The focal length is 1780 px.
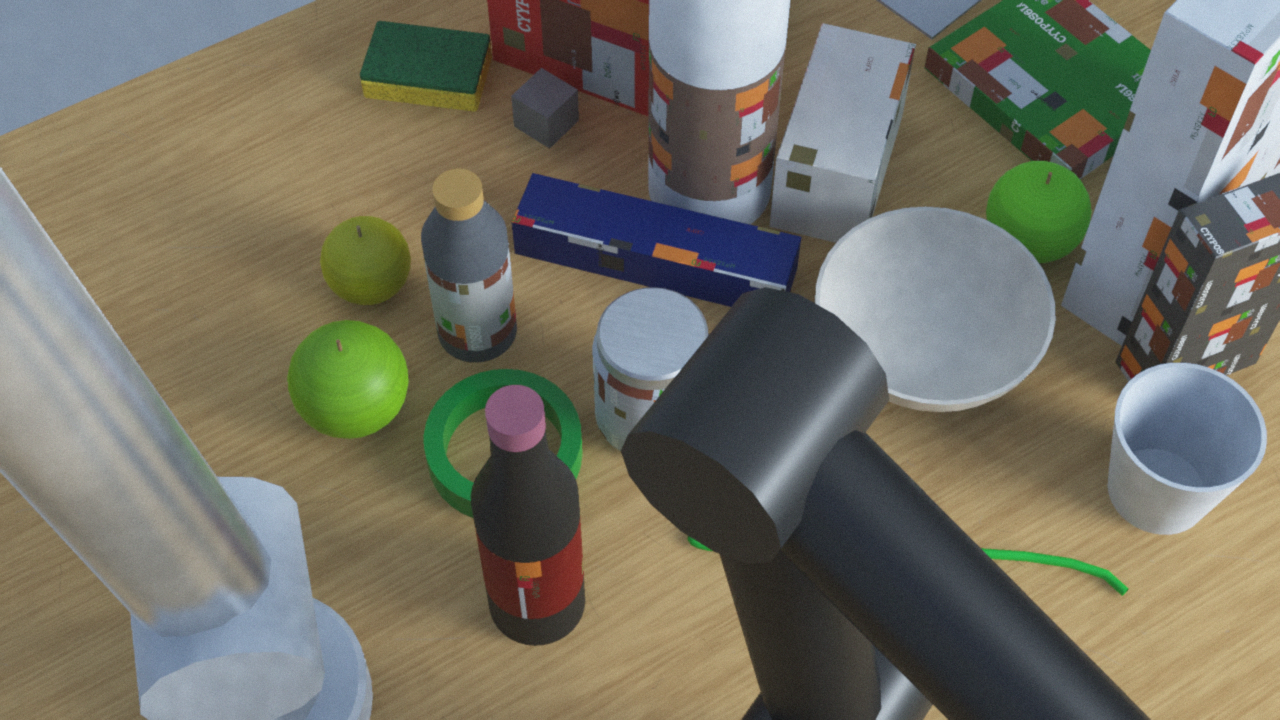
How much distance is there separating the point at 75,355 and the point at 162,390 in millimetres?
499

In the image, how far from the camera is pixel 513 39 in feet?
4.295

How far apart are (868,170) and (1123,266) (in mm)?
176

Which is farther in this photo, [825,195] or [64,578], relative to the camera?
[825,195]

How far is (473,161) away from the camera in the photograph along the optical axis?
1289 millimetres

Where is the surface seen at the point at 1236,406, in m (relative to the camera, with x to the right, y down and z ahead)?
(0.367, 0.029, 1.095)

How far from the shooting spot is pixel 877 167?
46.68 inches

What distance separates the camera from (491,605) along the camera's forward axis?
1.073 metres

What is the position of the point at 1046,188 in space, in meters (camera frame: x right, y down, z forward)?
(0.272, -0.115, 1.194)

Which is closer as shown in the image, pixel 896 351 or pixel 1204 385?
pixel 1204 385

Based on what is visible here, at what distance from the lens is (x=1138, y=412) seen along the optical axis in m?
1.122

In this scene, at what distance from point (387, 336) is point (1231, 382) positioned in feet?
1.734

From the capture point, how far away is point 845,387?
2.216 ft

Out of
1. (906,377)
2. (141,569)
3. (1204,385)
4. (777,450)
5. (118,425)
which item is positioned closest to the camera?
(777,450)

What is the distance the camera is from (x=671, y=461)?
26.35 inches

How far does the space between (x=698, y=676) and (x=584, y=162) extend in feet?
1.322

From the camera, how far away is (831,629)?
0.765 m

